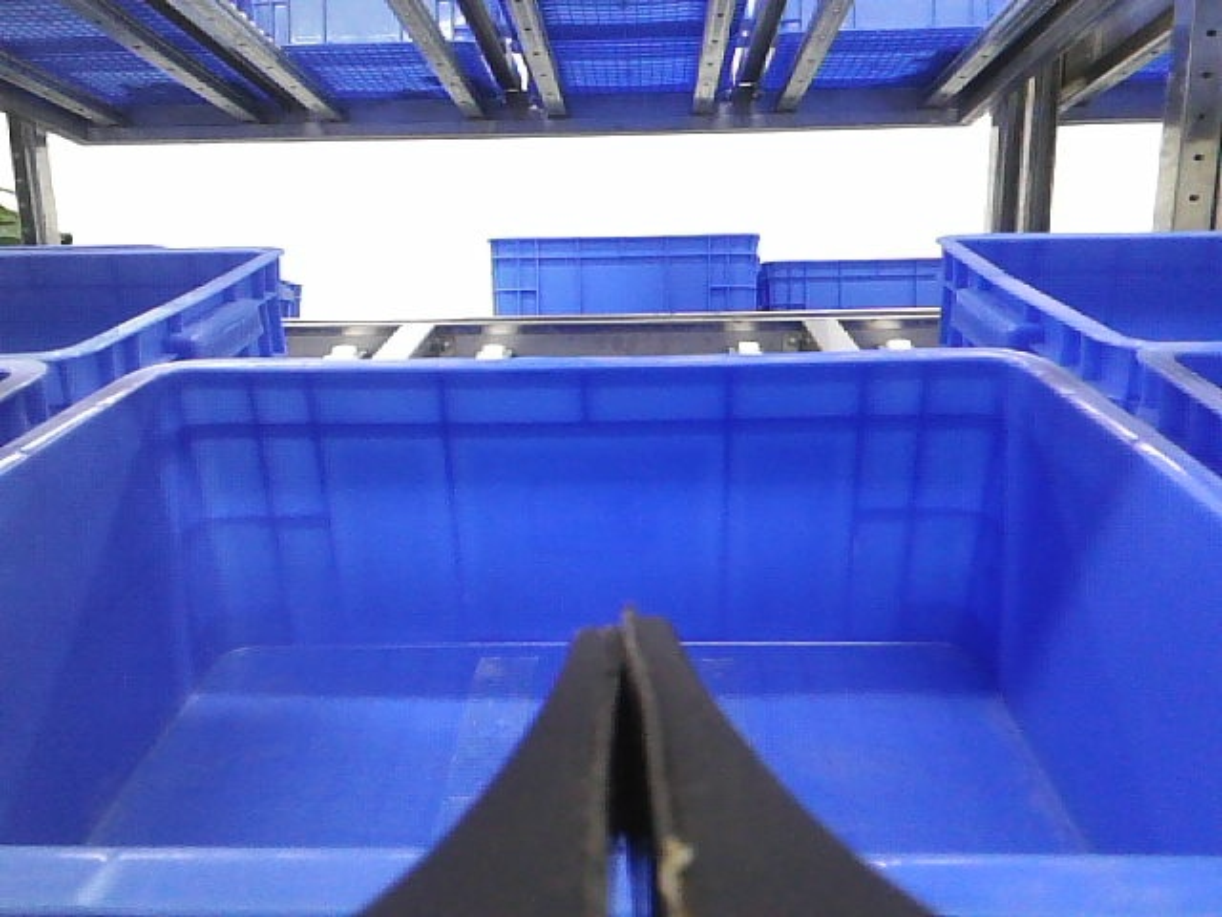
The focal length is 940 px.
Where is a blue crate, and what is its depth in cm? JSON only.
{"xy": [638, 272], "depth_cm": 151.8}
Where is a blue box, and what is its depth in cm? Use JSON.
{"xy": [100, 314], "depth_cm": 79.8}
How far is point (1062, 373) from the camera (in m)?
0.416
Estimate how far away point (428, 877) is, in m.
0.066
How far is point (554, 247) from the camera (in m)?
1.515
